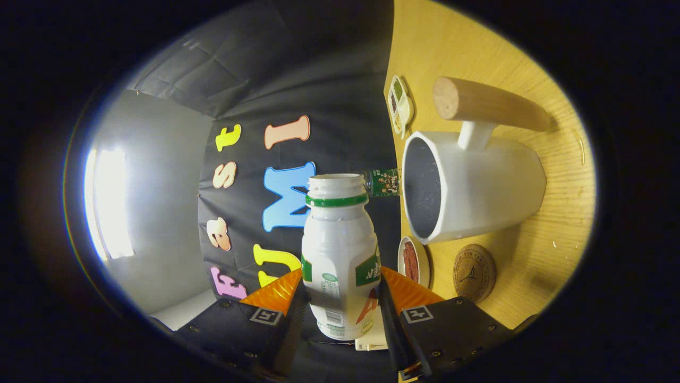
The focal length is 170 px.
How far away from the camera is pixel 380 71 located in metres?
0.659

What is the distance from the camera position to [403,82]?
1.149 feet

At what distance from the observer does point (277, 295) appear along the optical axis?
8.8 centimetres

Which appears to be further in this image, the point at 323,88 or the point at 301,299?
the point at 323,88

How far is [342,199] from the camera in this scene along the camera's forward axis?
0.094 metres

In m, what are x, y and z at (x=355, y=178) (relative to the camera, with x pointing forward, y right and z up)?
(0.096, 0.005, 0.012)

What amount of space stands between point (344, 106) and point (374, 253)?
2.897 feet

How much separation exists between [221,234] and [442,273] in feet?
3.447

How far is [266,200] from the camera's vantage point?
30.60 inches

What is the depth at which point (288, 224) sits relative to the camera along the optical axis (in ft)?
2.463

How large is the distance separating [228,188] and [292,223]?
1.537ft

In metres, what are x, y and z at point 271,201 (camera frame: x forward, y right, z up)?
(0.774, -0.353, -0.017)

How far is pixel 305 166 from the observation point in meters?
0.771

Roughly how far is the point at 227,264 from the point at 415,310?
108.2 centimetres

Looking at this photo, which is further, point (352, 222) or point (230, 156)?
point (230, 156)

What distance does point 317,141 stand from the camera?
77.7 cm
